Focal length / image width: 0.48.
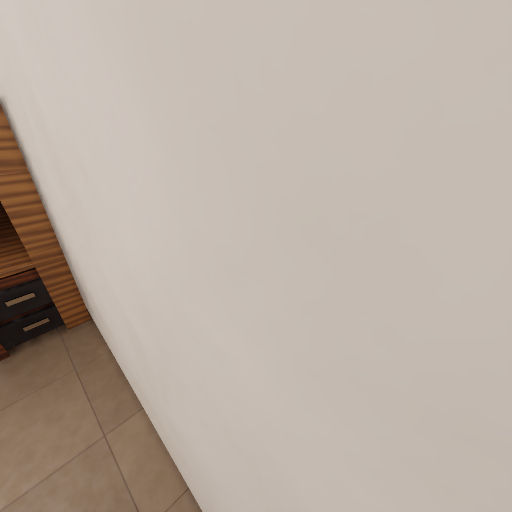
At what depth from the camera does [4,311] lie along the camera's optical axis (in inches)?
55.41

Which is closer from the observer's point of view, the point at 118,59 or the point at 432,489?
the point at 432,489

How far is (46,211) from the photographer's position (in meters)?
1.394

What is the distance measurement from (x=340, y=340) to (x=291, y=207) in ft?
0.284

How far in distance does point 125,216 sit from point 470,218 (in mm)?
406

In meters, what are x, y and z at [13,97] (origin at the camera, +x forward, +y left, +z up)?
(0.776, 0.724, 0.473)

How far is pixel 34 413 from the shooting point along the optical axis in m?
1.345

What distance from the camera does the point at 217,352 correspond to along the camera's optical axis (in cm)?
31.8

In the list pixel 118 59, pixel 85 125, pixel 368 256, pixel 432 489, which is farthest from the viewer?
pixel 85 125

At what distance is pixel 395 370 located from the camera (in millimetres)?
139

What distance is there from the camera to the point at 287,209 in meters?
0.153

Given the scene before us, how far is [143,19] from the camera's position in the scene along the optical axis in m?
0.187

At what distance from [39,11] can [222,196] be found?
404 millimetres

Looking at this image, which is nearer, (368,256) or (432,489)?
(368,256)

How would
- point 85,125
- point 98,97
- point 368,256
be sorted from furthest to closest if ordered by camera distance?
point 85,125
point 98,97
point 368,256

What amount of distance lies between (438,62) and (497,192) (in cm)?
4.6

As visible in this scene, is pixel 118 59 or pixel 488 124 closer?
pixel 488 124

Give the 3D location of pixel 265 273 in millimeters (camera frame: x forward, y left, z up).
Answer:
(191, -7, -13)

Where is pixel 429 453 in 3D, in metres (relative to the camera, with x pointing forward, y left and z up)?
(0.142, -0.095, -0.108)

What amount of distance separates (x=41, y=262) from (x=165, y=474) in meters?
1.248

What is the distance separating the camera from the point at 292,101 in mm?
126

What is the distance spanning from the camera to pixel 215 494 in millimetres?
716

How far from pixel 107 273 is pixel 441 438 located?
745 mm
